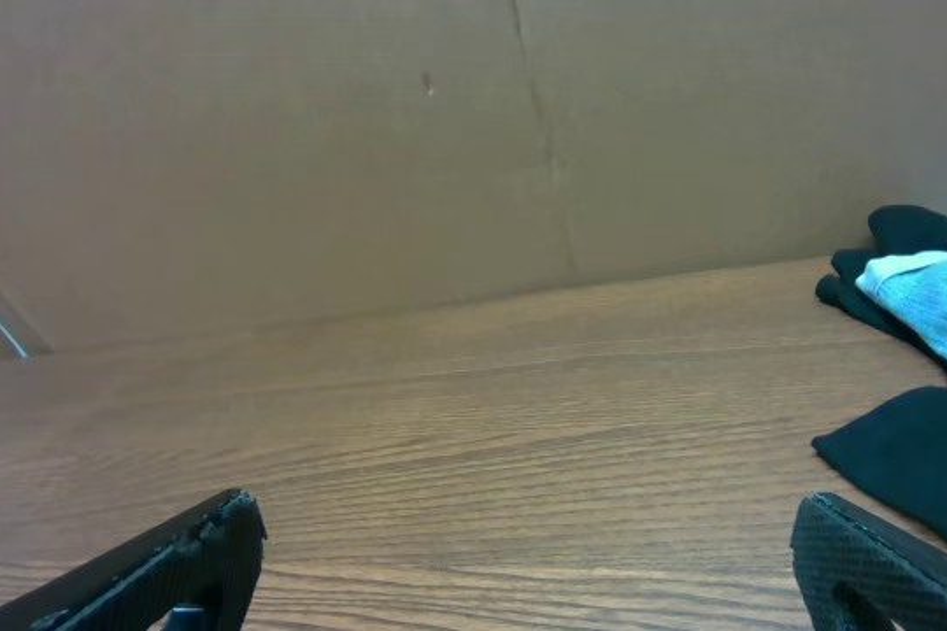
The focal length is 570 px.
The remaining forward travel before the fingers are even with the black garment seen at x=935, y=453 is 178 mm.
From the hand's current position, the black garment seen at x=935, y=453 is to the right.
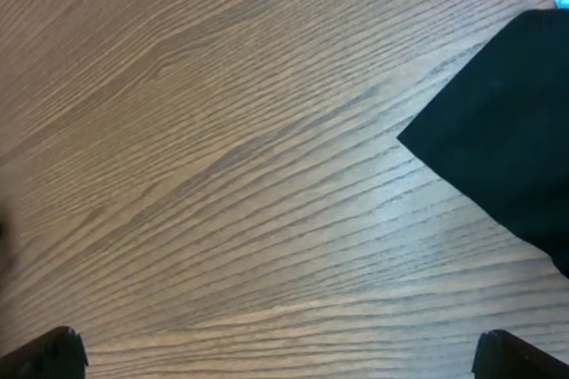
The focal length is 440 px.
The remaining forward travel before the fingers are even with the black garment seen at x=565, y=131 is 142 mm.
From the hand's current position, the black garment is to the right.
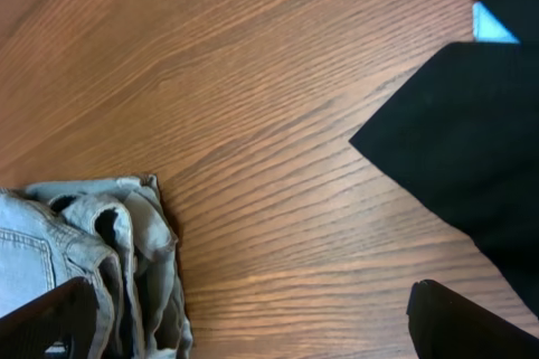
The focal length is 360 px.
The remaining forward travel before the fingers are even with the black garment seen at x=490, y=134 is 141 mm.
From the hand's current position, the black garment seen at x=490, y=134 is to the right.
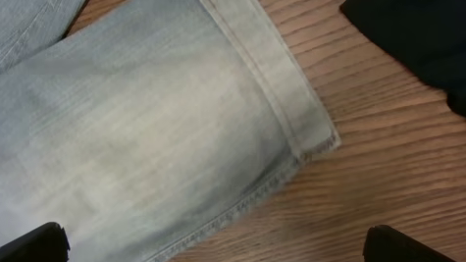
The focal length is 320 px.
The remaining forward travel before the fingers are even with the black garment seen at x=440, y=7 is 172 mm.
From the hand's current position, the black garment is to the right.
